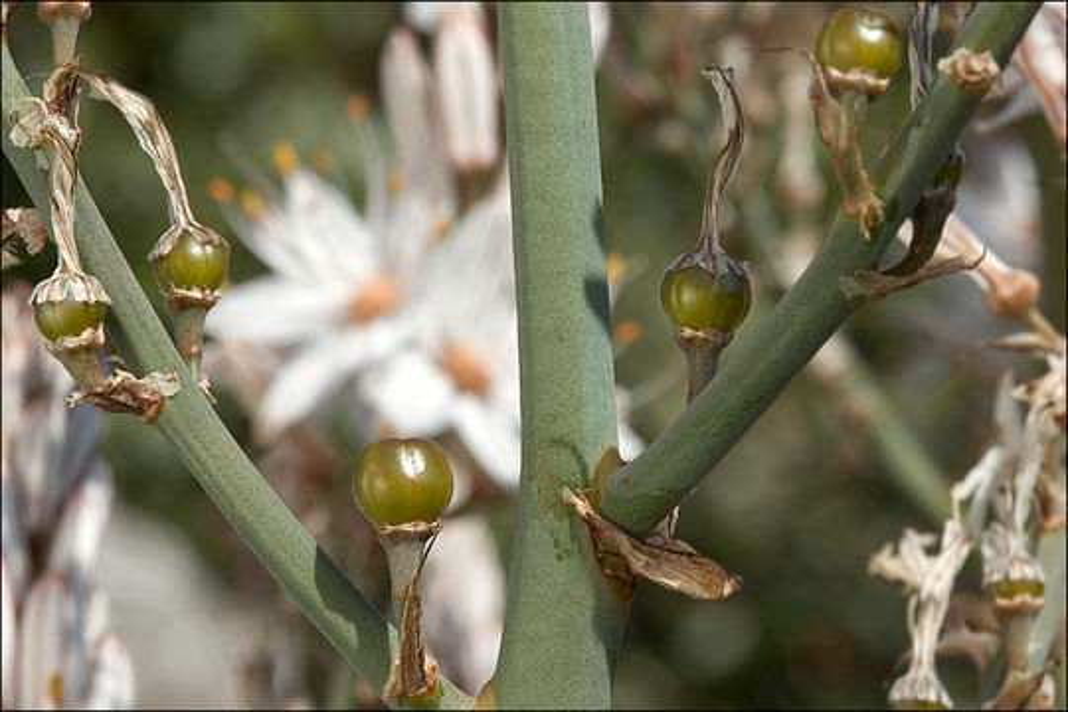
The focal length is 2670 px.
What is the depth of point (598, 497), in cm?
20.6
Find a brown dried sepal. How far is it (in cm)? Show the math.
Pixel: (653, 556)
Opposite edges: (560, 495), (734, 592)
Span in the image = √((734 - 560)² + (592 - 495)²) = 199 px
Actual span ≈ 1.5 cm
Distance = focal length · actual span / span in the image = 2670 · 1.5 / 199 = 20.1 cm
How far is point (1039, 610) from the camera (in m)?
0.24
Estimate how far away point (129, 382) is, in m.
0.20
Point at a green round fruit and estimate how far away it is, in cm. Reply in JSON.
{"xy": [402, 481], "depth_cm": 20.3}
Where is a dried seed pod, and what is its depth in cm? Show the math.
Pixel: (709, 267)
Opposite edges: (693, 398), (732, 70)
Span in the image = √((732 - 693)² + (398 - 70)²) = 330 px
Actual span ≈ 2.5 cm
Distance = focal length · actual span / span in the image = 2670 · 2.5 / 330 = 20.2 cm
